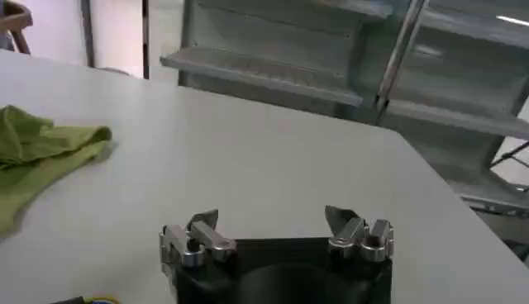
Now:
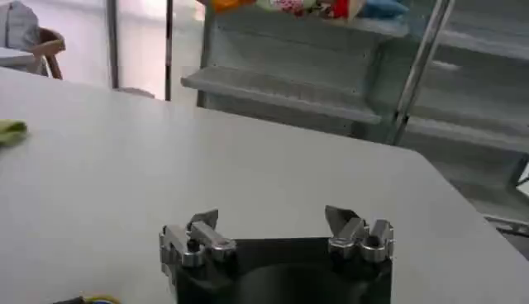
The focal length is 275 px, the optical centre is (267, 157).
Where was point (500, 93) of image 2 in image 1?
[478, 77]
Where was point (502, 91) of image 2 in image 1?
[480, 74]
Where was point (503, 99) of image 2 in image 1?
[481, 83]
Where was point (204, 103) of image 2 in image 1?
[186, 83]
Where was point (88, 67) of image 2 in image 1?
[61, 44]
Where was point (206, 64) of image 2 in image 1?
[187, 44]
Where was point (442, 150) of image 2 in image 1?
[422, 133]
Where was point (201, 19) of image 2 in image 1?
out of view
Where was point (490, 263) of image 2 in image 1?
[457, 236]
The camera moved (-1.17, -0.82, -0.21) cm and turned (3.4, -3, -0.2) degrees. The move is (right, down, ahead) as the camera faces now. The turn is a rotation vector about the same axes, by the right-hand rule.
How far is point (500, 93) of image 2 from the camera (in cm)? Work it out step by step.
In image 1: (478, 77)
Lens distortion: small
With the camera's turn undone = (478, 77) rotated by (-3.4, 3, 0.2) degrees = (499, 92)
Disparity in x = 499 - 500 = -1 px, too small to triangulate
Estimated depth ~ 137.8 cm
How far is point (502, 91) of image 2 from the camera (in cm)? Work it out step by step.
In image 1: (480, 74)
Lens distortion: small
With the camera's turn undone = (480, 74) rotated by (-3.4, 3, 0.2) degrees = (501, 89)
Disparity in y = 89 - 91 = -2 px, too small to triangulate
Estimated depth ~ 136.8 cm
